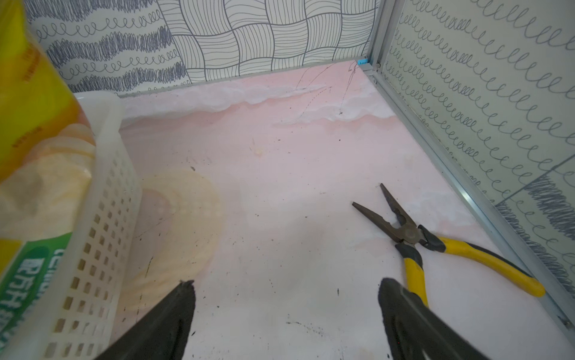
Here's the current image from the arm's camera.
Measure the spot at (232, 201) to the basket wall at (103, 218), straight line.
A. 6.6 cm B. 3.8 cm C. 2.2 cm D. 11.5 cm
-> D
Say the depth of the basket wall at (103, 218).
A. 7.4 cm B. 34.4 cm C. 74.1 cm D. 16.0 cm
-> D
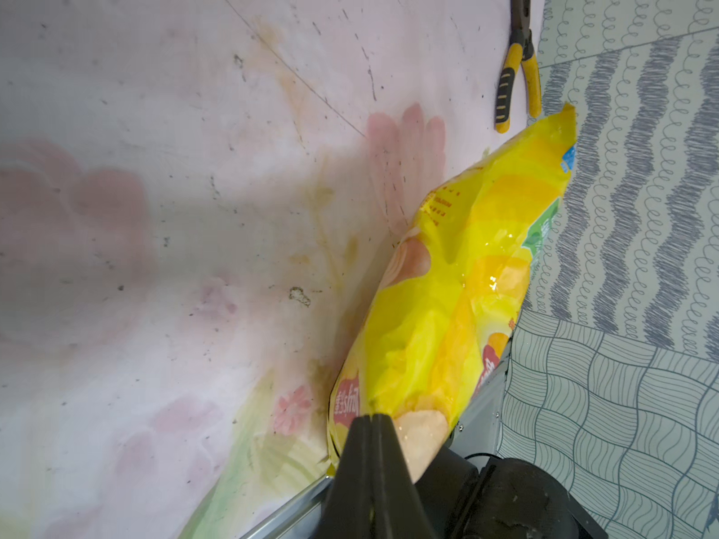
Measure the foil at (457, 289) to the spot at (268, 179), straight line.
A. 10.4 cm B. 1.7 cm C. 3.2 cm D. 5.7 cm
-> A
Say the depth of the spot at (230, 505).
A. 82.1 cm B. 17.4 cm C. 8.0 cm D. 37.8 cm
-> B
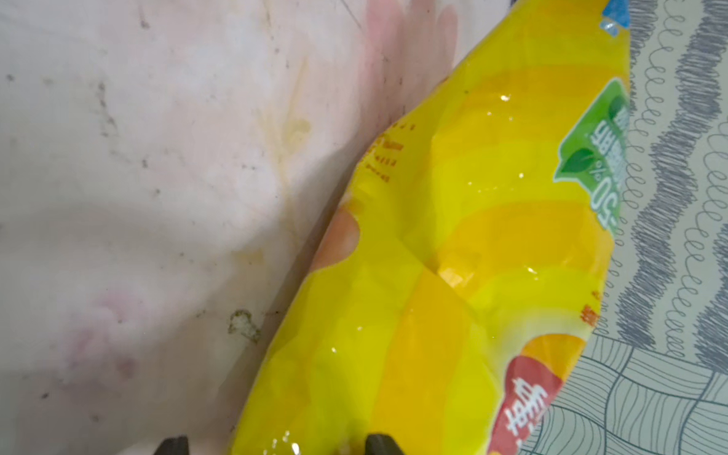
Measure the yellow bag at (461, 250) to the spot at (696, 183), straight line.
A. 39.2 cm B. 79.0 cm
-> A
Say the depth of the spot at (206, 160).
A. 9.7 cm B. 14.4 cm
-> A
